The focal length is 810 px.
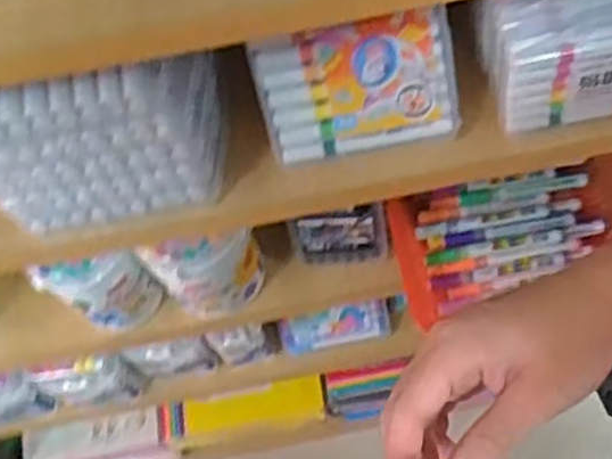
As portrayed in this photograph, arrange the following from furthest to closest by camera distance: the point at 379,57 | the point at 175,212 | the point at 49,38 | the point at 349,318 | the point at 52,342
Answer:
1. the point at 349,318
2. the point at 52,342
3. the point at 175,212
4. the point at 379,57
5. the point at 49,38

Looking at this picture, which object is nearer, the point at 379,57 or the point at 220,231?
the point at 379,57

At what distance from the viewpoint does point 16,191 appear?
620 mm

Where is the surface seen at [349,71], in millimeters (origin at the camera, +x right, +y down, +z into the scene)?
(35, -122, 630)

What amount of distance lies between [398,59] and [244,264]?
28.6cm

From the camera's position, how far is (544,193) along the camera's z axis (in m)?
0.869

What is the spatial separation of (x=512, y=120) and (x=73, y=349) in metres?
0.538

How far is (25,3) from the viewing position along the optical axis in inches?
19.11

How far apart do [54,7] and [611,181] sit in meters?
0.594

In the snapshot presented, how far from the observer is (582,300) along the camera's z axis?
345 mm

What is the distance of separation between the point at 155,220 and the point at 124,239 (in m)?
0.035

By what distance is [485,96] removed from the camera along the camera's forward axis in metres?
0.679

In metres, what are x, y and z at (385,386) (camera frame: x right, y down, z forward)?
(0.123, 0.243, 1.236)

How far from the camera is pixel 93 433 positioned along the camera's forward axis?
127.3cm

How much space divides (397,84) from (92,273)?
1.082ft

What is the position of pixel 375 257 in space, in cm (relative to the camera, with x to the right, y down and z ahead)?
(7.7, 3.1, 87.2)

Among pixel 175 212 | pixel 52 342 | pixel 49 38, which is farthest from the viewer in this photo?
pixel 52 342

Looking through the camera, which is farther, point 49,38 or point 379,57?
point 379,57

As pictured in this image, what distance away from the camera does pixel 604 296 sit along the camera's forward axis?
1.136ft

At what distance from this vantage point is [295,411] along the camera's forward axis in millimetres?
1283

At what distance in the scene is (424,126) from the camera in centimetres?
65.8

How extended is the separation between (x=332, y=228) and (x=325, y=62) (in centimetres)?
24.4
